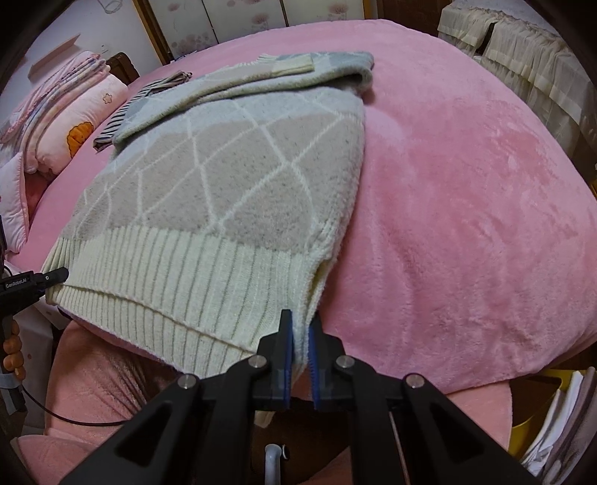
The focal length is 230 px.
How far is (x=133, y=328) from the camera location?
13.5cm

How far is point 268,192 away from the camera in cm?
14.8

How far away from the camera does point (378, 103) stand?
0.200 m

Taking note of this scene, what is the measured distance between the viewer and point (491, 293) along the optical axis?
102 millimetres

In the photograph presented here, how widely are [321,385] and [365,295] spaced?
2.66 inches

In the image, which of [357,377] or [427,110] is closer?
[357,377]

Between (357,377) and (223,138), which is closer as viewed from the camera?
(357,377)

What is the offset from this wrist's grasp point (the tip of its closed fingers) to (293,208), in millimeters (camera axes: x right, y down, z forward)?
(-5, -66, 9)

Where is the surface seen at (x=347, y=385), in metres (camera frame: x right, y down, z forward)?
(0.017, 0.045, 0.069)

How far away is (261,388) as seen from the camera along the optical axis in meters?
0.067

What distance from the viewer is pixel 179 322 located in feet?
0.418

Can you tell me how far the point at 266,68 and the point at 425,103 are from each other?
0.248 m

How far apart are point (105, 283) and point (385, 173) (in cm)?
24.7

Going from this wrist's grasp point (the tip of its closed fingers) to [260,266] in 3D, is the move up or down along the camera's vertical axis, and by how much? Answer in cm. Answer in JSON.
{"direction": "up", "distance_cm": 3.1}

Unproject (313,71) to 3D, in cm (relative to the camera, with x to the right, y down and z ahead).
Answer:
(2.1, -26.9, 24.8)

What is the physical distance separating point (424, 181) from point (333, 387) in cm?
14.8

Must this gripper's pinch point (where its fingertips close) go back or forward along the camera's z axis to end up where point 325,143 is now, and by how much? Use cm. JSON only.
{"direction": "forward", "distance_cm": 2.8}

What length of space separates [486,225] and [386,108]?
0.533ft

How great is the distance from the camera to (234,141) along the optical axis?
18.7 cm

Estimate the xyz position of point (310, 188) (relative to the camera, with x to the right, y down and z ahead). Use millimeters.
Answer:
(7, -44, 141)

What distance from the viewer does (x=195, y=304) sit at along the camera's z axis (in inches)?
5.10

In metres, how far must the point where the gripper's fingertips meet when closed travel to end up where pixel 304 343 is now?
0.025

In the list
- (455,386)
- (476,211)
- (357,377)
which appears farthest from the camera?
(476,211)

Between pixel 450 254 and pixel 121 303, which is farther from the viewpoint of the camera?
pixel 121 303

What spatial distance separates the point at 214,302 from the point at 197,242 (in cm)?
4.4

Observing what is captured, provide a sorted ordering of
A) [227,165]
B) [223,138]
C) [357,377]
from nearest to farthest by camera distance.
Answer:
[357,377] < [227,165] < [223,138]

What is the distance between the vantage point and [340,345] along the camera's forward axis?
9.1cm
